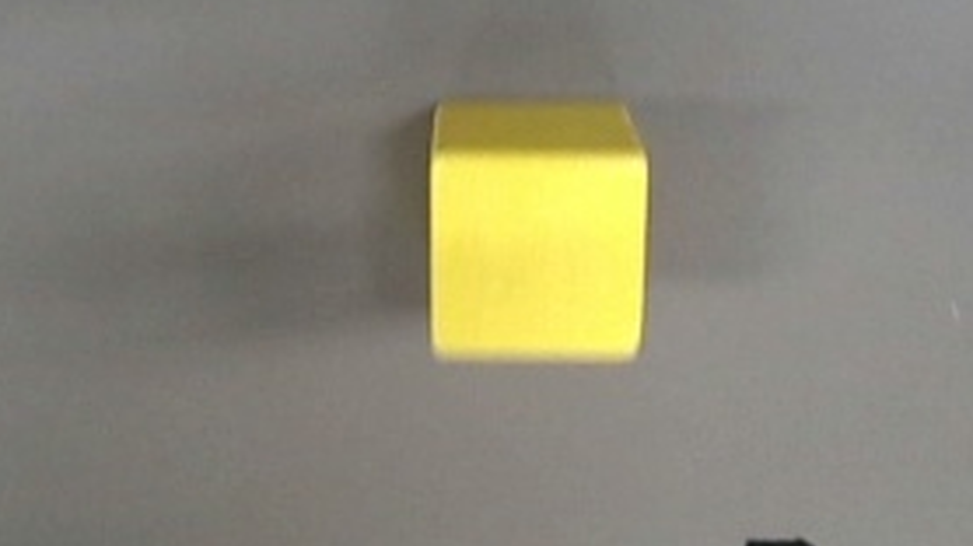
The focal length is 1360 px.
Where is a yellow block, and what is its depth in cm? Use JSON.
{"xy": [540, 183], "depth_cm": 31.6}
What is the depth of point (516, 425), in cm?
37.6
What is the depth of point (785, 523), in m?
0.379
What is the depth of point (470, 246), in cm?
32.0
